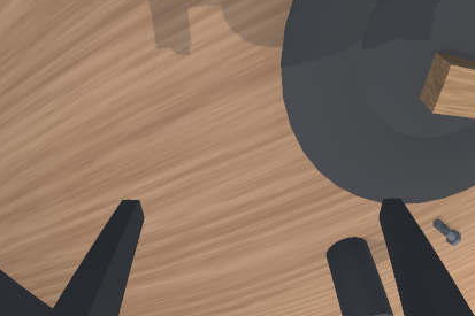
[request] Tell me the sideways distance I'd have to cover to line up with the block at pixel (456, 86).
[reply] Right 10.8 cm.
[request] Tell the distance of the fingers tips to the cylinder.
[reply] 17.1 cm.
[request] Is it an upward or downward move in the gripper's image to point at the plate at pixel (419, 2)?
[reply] Up.
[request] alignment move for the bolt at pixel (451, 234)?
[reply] Right 16.7 cm, then down 14.1 cm.
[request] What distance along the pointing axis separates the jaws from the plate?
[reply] 10.2 cm.
